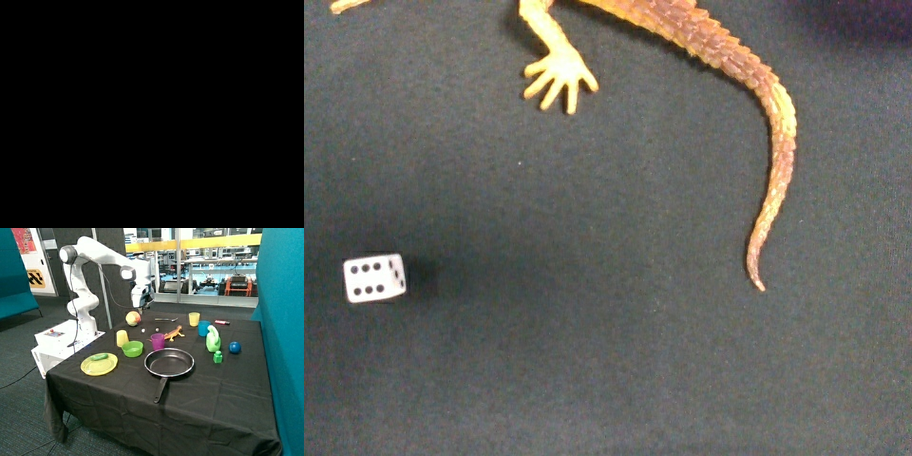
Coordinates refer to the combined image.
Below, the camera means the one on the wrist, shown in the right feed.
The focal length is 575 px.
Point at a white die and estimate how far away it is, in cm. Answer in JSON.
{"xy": [373, 278], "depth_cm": 21.5}
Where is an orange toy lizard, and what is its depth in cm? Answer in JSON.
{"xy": [783, 144], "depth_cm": 22.4}
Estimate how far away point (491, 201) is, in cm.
23.0
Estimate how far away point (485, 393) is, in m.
0.231
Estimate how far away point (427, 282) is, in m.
0.231
